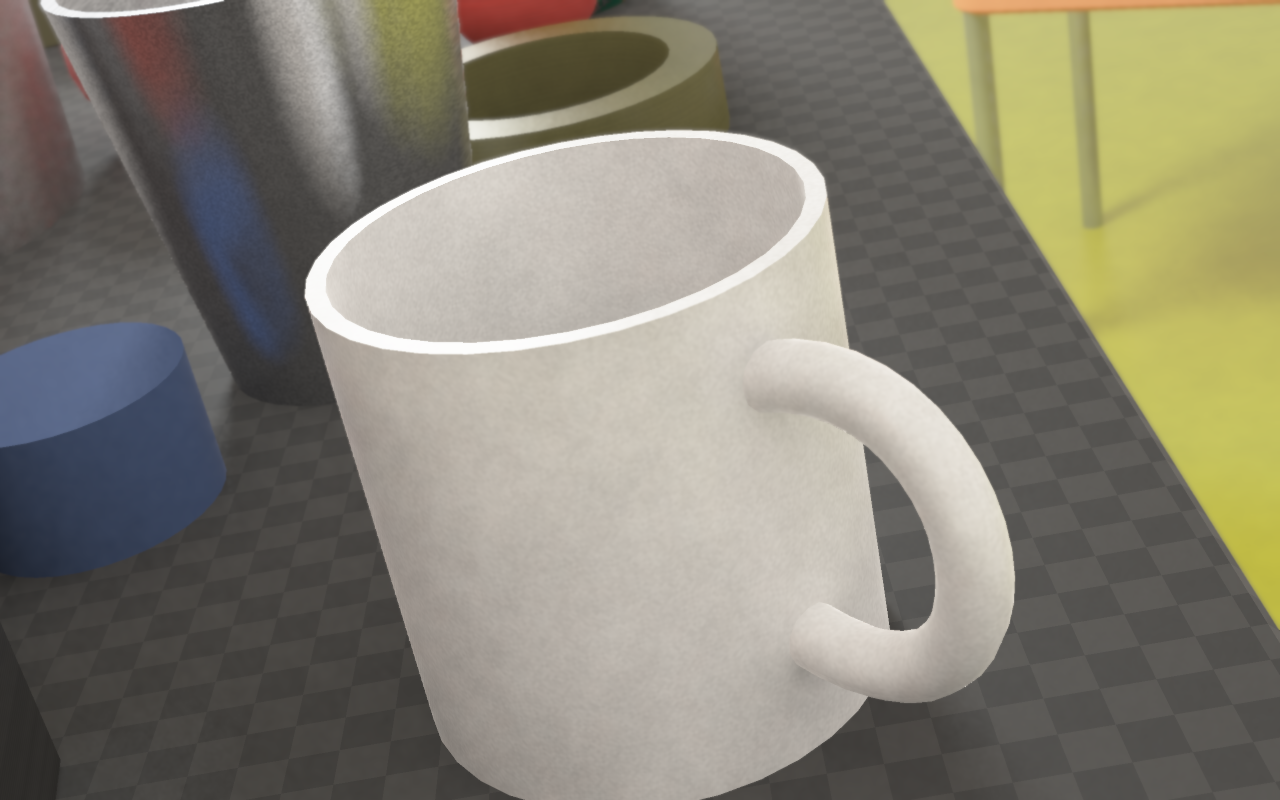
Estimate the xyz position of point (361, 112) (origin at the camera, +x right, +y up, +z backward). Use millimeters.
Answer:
(-58, 60, -362)

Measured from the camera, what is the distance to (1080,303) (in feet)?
7.181

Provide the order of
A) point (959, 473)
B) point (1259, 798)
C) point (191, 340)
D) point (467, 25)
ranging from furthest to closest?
1. point (467, 25)
2. point (191, 340)
3. point (1259, 798)
4. point (959, 473)

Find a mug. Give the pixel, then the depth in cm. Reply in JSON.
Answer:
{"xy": [642, 467], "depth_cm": 22.9}

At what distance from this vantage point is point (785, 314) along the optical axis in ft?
0.766

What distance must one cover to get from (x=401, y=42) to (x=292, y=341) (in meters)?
0.072

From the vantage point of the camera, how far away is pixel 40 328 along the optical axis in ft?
1.552

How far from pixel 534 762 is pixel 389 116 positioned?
163mm

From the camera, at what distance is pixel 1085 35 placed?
7.381 ft

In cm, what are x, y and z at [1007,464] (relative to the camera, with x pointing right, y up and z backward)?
(6.8, -1.2, -32.1)

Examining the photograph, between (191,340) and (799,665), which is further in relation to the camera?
(191,340)

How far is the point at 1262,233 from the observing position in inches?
89.26

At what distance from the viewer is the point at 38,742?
0.282 meters

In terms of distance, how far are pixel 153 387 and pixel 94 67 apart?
0.069m

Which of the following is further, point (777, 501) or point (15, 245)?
point (15, 245)

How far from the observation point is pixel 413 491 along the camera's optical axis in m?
0.241

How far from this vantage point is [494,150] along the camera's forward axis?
470 millimetres

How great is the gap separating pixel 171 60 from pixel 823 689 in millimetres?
188
